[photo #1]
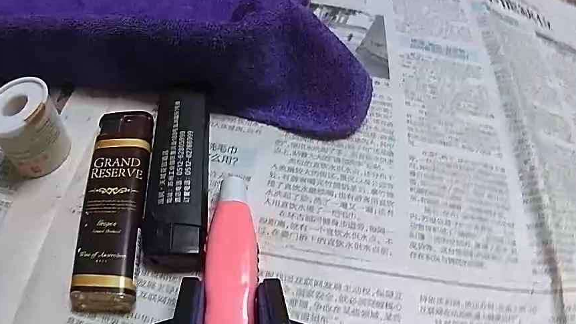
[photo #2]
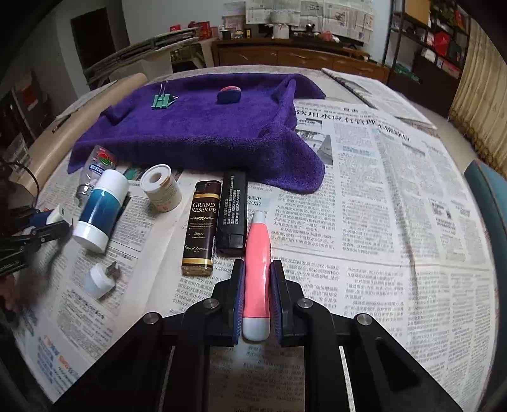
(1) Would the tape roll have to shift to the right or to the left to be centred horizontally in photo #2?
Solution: right
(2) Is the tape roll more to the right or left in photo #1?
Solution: left
